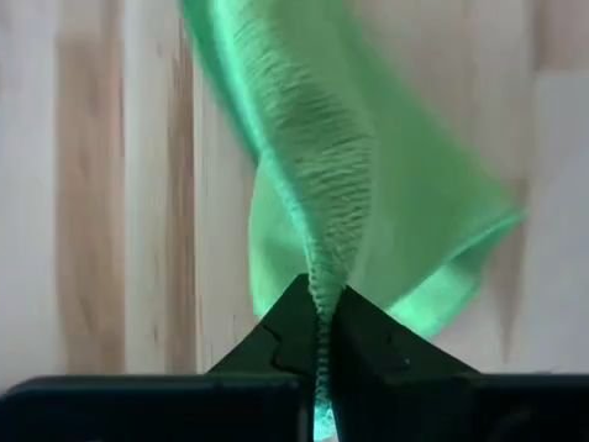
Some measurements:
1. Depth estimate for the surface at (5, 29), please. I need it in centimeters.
About 25.0 cm.
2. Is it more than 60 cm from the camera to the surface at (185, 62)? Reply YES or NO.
NO.
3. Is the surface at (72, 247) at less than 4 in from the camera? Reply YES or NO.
NO.
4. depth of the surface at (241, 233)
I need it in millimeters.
About 247 mm.
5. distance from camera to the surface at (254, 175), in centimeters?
About 25.0 cm.
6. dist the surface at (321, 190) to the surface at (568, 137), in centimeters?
About 22.4 cm.
